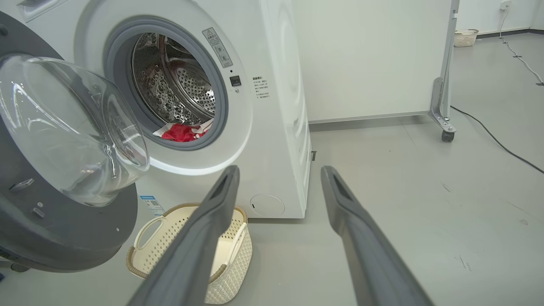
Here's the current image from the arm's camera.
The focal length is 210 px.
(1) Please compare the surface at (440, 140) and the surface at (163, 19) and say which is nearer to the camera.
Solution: the surface at (163, 19)
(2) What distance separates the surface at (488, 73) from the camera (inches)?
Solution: 54.5 inches
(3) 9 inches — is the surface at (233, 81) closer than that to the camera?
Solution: no
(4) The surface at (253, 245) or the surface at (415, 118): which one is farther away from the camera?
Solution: the surface at (415, 118)
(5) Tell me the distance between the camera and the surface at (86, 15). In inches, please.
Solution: 16.7 inches
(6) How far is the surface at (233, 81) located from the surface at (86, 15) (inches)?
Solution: 13.3 inches
